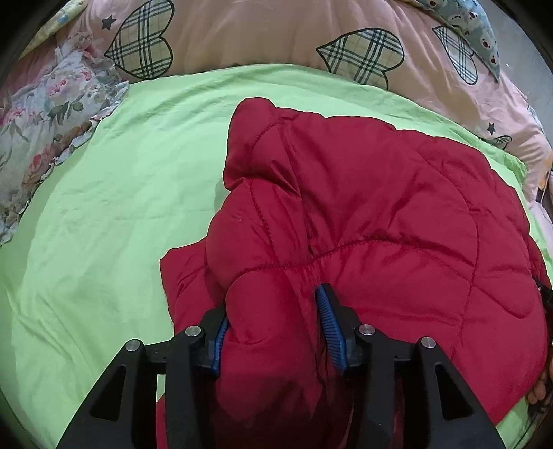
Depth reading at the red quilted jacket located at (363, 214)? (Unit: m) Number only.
0.126
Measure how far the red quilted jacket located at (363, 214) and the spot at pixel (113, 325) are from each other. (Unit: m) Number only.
0.223
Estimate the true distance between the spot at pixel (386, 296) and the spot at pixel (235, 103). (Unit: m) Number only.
0.346
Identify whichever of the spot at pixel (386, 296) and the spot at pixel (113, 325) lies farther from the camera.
spot at pixel (113, 325)
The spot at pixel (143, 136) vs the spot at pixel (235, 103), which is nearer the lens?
spot at pixel (143, 136)
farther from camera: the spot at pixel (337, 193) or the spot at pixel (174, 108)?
spot at pixel (174, 108)
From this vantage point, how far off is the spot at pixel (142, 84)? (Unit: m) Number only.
0.312
